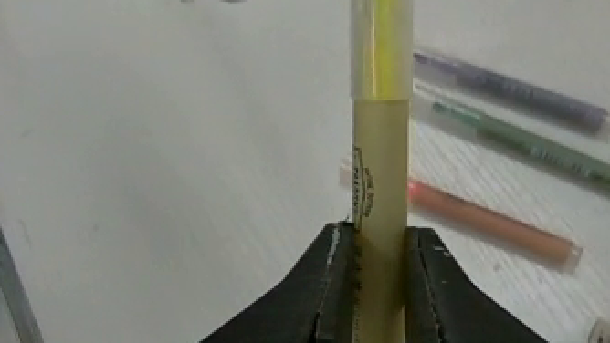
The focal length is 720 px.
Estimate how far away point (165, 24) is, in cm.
40.3
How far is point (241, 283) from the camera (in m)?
0.330
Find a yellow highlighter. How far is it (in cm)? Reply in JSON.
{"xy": [380, 145], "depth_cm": 13.9}
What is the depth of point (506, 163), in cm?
34.8
